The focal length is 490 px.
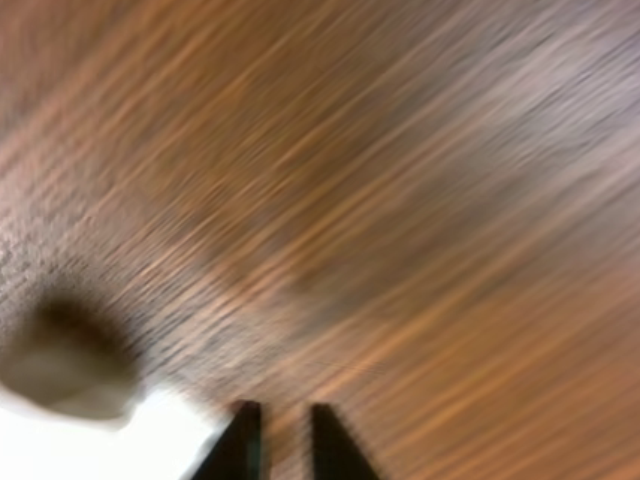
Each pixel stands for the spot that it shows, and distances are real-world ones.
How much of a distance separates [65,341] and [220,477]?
0.061 metres

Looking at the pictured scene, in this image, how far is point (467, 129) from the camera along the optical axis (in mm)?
97

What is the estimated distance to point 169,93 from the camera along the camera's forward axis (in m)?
0.083

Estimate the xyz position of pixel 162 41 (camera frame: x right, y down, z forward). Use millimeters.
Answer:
(-26, -33, 79)

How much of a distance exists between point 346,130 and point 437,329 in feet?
0.185

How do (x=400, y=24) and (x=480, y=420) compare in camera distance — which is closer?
(x=400, y=24)

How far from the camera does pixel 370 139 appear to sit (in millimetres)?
94

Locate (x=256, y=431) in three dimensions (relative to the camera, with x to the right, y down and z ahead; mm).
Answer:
(-11, 33, 82)

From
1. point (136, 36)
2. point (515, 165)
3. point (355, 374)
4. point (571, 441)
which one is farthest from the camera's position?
point (571, 441)

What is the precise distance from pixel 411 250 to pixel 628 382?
8.6cm

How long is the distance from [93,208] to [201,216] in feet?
0.067

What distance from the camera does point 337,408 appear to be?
0.128 meters

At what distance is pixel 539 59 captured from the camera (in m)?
0.092

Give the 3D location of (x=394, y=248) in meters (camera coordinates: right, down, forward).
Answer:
(0.016, 0.002, 0.107)

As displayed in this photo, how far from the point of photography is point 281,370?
0.118 metres

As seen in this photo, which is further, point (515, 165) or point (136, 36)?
point (515, 165)

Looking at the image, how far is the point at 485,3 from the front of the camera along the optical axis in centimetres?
8.6

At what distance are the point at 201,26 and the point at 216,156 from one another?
0.074 feet

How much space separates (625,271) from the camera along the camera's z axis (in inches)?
4.83

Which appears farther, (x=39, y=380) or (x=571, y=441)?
(x=571, y=441)

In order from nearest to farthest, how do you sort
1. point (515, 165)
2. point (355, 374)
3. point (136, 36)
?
point (136, 36)
point (515, 165)
point (355, 374)

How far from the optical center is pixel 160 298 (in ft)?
0.335

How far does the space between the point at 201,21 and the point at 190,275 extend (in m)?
0.049
